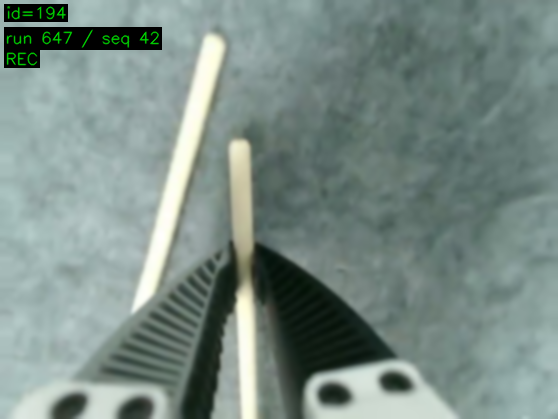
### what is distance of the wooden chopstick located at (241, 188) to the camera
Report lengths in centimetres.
12.9 cm

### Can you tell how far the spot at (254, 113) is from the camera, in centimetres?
13.3 cm

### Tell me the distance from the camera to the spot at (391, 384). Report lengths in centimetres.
7.4 cm

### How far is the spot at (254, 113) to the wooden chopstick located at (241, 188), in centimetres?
2.6 cm

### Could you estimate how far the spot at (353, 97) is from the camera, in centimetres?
13.1 cm

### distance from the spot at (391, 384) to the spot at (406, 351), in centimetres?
10.8 cm

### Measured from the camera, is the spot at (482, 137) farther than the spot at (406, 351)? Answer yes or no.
No

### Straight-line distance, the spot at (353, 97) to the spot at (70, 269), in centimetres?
12.4 cm

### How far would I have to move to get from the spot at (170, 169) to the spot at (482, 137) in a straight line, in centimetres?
10.8 cm

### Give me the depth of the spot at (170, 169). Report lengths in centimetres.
13.8 cm

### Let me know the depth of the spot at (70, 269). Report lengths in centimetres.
15.6 cm

